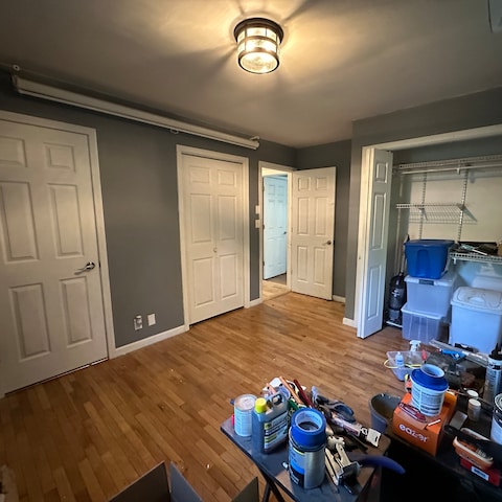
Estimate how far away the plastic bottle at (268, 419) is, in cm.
91.4
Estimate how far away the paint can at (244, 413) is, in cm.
98.0
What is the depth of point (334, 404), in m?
1.124
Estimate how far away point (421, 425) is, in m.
0.884
